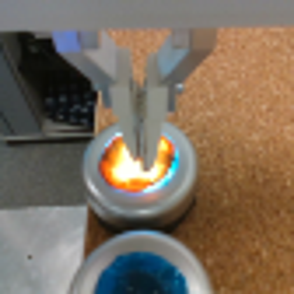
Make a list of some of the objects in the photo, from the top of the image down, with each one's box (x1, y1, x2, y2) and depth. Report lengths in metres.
1. silver round container: [84, 122, 196, 228], 0.193 m
2. silver round container: [70, 231, 214, 294], 0.177 m

